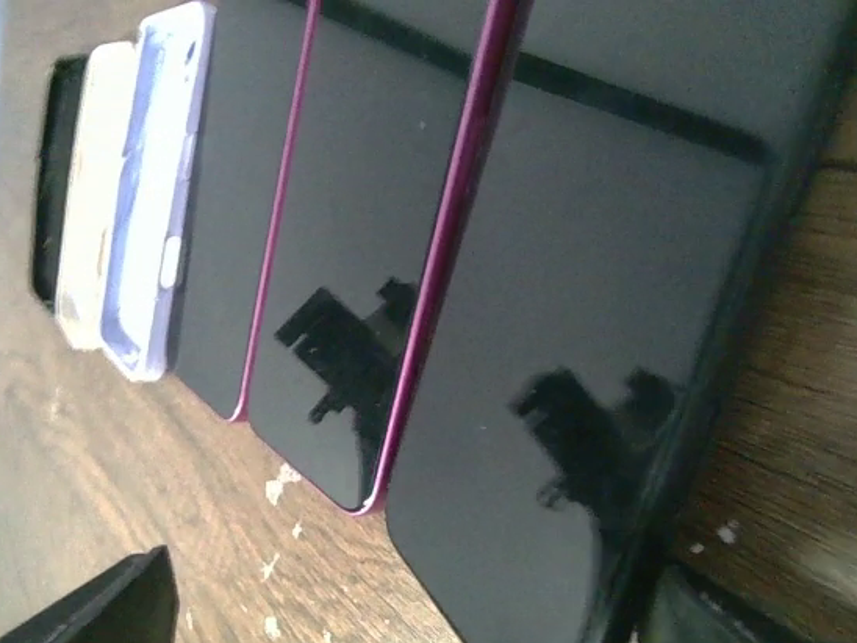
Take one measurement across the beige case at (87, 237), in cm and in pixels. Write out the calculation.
True span ~ 15.7 cm
Opposite edges: (73, 347), (113, 43)
Span in pixels = sqrt((113 - 73)**2 + (347 - 43)**2) = 307 px
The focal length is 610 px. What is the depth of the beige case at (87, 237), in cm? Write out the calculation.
Distance = focal length * true span / span in pixels = 610 * 15.7 / 307 = 31.2 cm
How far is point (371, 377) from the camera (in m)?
0.152
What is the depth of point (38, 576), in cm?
41.6
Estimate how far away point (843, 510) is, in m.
0.087
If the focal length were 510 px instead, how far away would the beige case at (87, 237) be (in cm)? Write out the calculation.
Distance = focal length * true span / span in pixels = 510 * 15.7 / 307 = 26.1 cm
